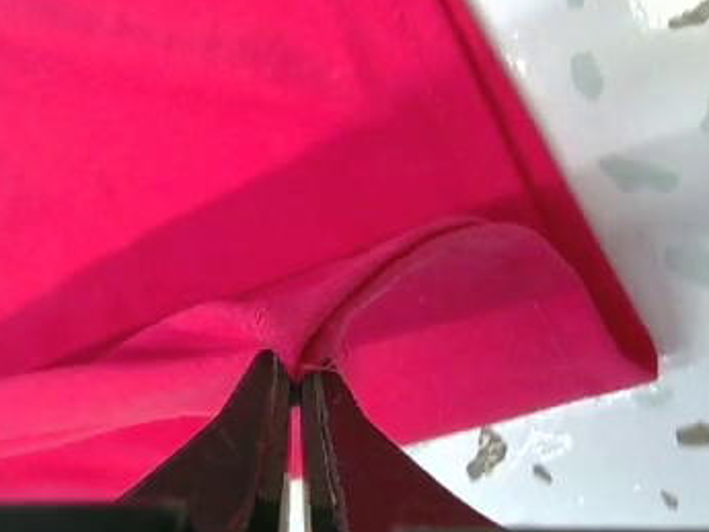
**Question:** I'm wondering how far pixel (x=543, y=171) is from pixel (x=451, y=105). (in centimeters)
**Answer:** 3.0 cm

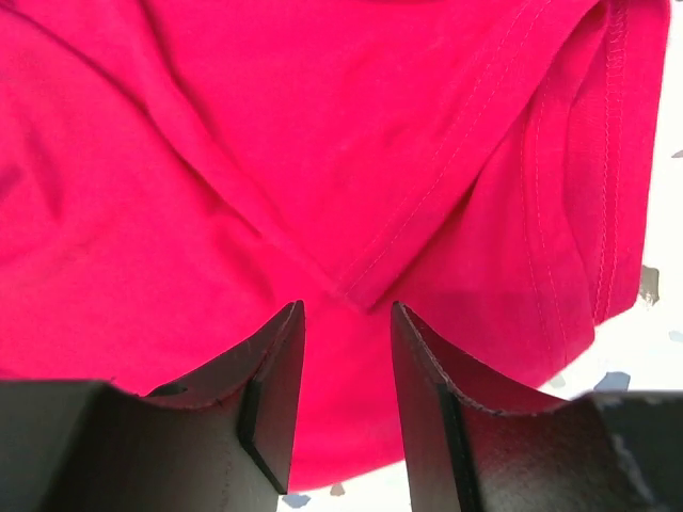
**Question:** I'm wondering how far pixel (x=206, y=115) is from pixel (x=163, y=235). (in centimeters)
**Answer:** 7.2 cm

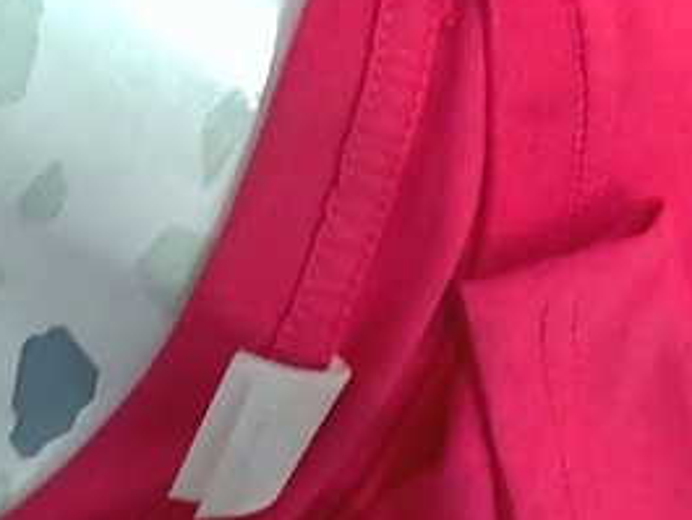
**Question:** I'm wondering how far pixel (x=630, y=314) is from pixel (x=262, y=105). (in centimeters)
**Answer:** 7.5 cm

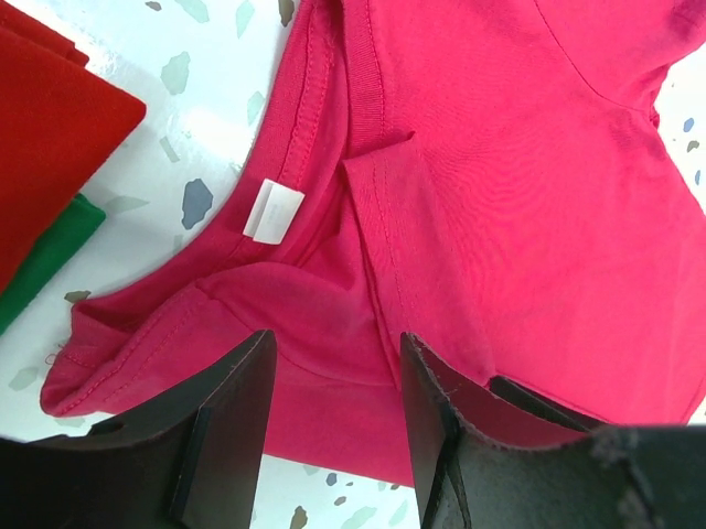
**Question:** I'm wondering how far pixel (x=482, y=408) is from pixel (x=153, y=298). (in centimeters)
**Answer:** 15.1 cm

